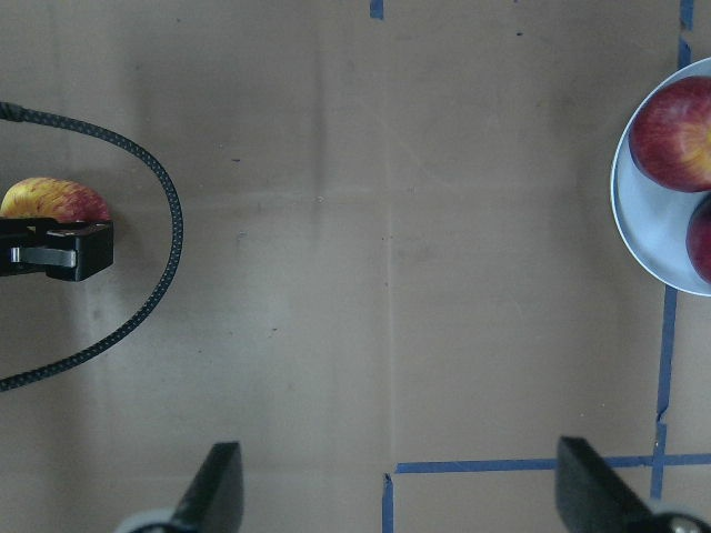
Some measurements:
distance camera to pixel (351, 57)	392 mm
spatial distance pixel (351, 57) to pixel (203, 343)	257 mm
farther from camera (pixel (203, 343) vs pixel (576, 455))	Pixel (203, 343)
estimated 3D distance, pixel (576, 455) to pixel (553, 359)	319 mm
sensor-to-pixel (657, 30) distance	387 mm
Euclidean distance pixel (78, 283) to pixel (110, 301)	29 mm
